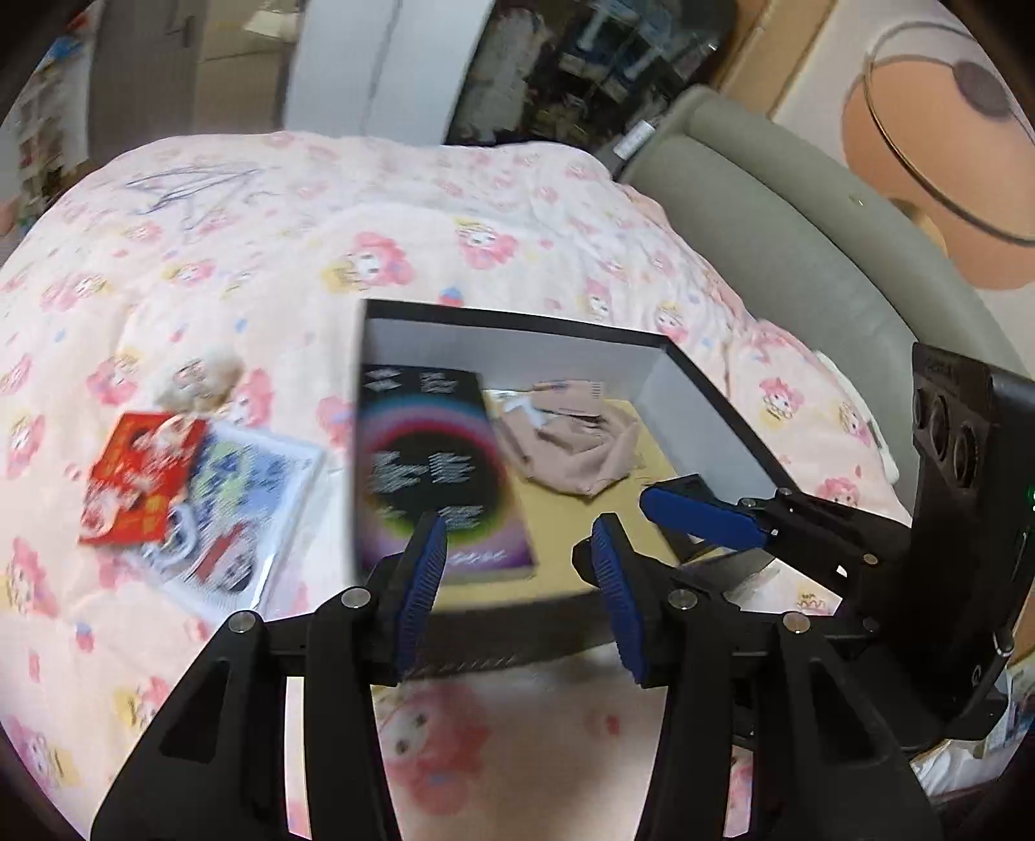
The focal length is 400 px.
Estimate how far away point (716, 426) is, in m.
0.336
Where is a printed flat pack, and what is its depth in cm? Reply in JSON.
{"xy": [259, 492], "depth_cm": 26.8}
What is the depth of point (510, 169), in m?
0.909
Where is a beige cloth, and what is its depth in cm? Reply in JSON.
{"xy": [570, 447], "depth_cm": 34.1}
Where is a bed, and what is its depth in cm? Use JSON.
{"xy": [259, 259], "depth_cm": 47.3}
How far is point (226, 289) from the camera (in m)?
0.415
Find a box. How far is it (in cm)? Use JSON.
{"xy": [518, 324], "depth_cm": 32.8}
